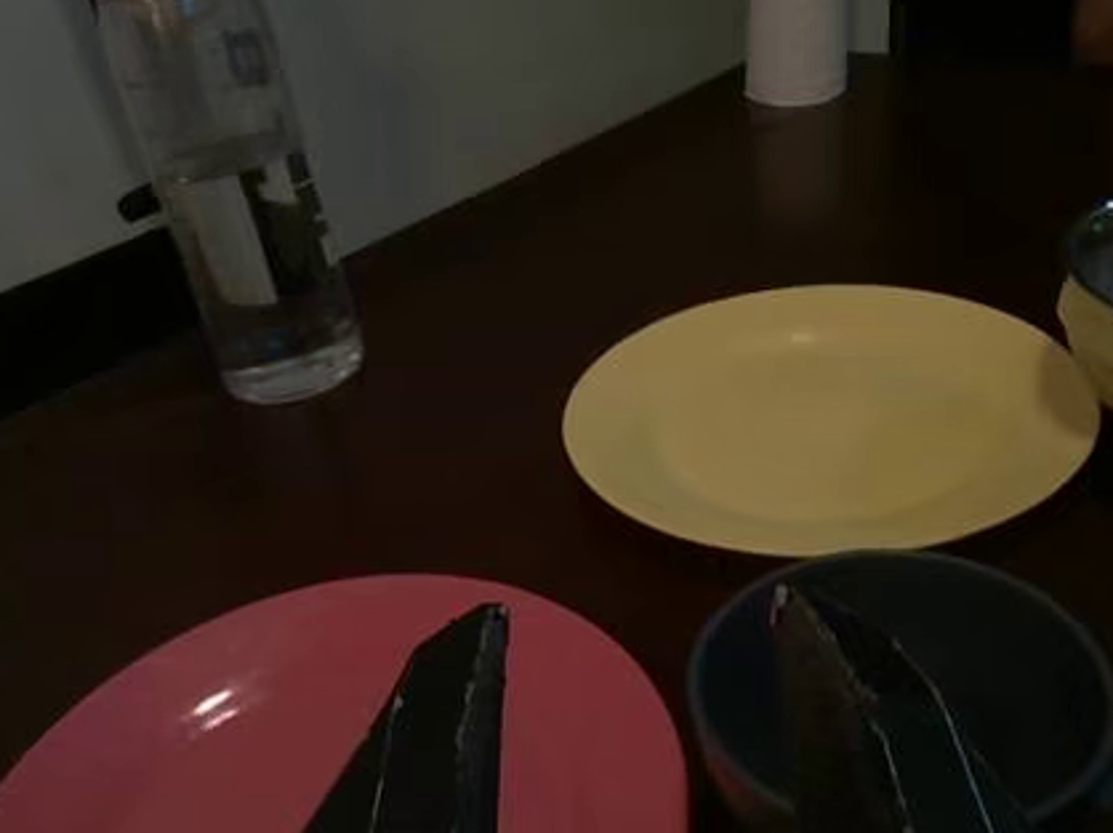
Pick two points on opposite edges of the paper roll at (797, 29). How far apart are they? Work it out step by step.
True size ≈ 7.1 cm
Edges: (749, 29), (848, 29)
Size in the image = 848 - 749 = 99 px
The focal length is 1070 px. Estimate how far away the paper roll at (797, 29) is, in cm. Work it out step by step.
Distance = focal length × true size / size in the image = 1070 × 7.1 / 99 = 76.7 cm
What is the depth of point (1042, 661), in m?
0.26
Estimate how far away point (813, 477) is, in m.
0.41
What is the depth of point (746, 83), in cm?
83.2
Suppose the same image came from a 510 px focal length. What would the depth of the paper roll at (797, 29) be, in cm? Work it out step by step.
Distance = focal length × true size / size in the image = 510 × 7.1 / 99 = 36.6 cm
